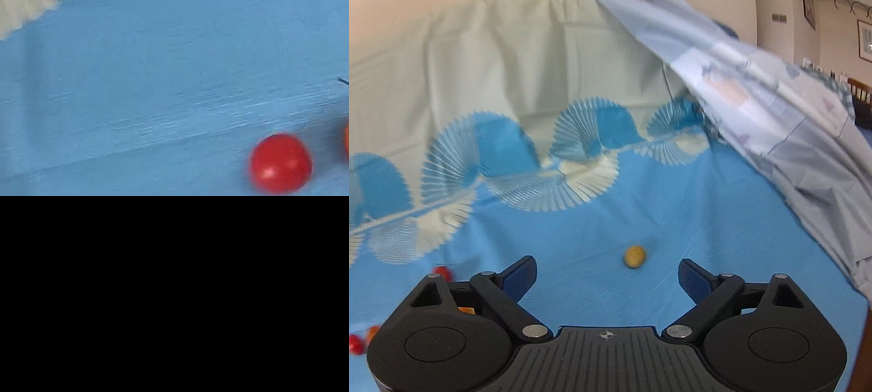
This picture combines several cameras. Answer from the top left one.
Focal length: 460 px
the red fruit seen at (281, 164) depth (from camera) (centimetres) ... 21.4
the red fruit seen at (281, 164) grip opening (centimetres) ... 3.2
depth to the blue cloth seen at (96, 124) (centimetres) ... 26.2
